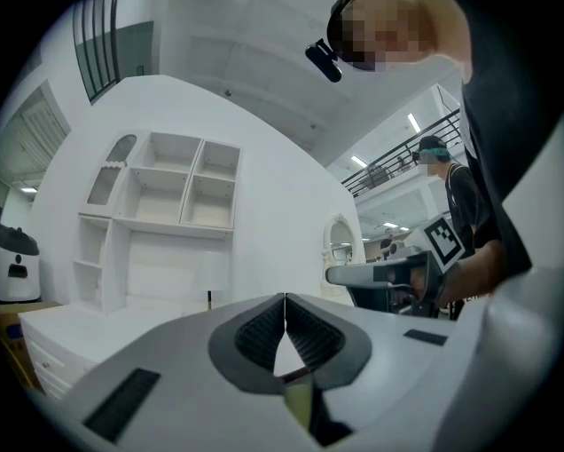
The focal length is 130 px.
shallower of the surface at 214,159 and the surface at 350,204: the surface at 214,159
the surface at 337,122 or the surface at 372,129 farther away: the surface at 337,122
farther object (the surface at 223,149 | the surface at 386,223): the surface at 386,223
